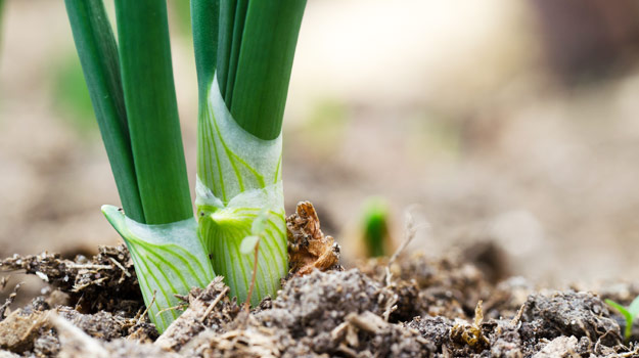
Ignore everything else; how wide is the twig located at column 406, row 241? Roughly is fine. approx. 1 millimetre
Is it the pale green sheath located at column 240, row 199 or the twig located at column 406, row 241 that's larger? the pale green sheath
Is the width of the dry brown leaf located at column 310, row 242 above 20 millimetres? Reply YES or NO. NO
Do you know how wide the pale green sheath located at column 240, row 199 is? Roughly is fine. approx. 14 millimetres
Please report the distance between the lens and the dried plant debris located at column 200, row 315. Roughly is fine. approx. 130 millimetres
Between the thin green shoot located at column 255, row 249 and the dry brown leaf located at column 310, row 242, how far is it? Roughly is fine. approx. 18 millimetres
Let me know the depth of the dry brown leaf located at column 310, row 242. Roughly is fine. approx. 146 millimetres
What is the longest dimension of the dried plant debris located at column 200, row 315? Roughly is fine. approx. 14 millimetres
